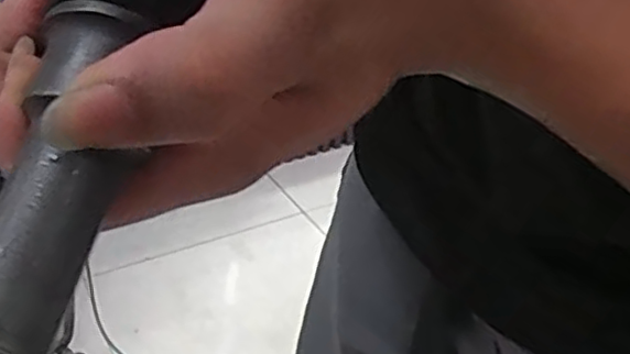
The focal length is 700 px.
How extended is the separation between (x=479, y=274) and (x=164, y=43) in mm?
267

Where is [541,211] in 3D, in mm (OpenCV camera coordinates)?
(93, 14, 327)

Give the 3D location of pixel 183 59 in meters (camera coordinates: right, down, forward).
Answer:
(-0.025, -0.022, 0.130)

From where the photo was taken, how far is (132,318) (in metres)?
1.506

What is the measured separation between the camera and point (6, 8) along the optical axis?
166 mm

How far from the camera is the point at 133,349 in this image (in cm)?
148.2

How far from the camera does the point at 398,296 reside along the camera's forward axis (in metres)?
0.516

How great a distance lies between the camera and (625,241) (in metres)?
0.320

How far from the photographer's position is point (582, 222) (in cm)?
32.2

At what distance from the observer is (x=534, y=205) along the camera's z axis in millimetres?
326

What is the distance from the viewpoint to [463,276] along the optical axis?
1.223 ft

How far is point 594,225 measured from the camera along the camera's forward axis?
0.321m

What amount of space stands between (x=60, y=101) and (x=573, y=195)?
0.238 metres

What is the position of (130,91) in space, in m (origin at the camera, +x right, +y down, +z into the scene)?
(-0.037, -0.017, 0.133)
